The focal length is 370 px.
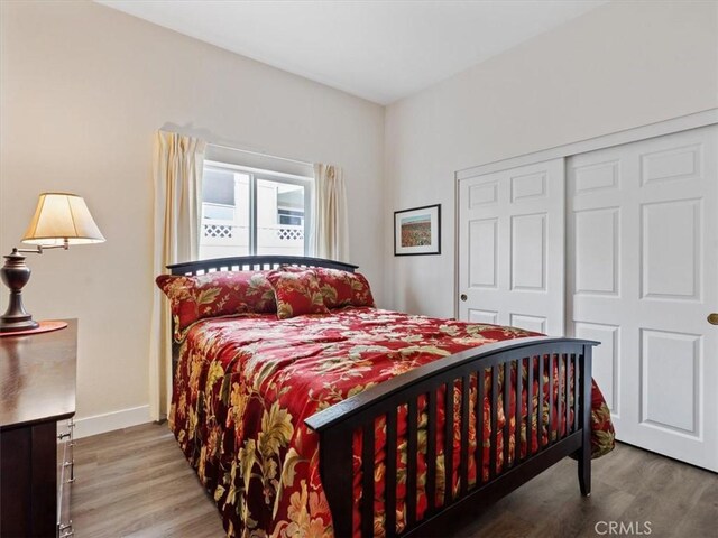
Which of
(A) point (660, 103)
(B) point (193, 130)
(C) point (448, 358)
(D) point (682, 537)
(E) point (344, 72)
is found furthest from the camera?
(E) point (344, 72)

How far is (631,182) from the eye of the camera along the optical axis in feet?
7.86

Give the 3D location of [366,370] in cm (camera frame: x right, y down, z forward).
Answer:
(2, 35, 127)

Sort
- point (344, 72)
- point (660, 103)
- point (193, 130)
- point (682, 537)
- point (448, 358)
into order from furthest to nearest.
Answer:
point (344, 72)
point (193, 130)
point (660, 103)
point (682, 537)
point (448, 358)

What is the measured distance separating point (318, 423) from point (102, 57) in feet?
9.63

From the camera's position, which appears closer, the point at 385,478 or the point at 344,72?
the point at 385,478

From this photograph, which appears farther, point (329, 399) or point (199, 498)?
point (199, 498)

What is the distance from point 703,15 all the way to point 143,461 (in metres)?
4.07

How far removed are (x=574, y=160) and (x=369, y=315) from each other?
1847 millimetres

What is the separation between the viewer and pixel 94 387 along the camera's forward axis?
253 centimetres

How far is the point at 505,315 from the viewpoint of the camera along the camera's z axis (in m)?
3.11

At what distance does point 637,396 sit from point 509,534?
144 centimetres

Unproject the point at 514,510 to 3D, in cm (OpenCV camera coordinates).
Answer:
(71, 110, 170)

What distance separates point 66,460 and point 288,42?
10.1 ft

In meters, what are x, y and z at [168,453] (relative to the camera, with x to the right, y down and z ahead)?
(-1.15, 1.12, 2.26)

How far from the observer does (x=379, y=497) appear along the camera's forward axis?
1072mm

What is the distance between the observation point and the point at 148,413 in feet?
8.91

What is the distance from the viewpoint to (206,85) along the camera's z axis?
9.75 ft

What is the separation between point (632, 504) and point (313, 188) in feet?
10.4

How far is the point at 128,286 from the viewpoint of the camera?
2.65 meters

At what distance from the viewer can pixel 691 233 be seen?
2160 mm

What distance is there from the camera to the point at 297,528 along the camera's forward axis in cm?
99

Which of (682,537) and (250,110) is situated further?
(250,110)
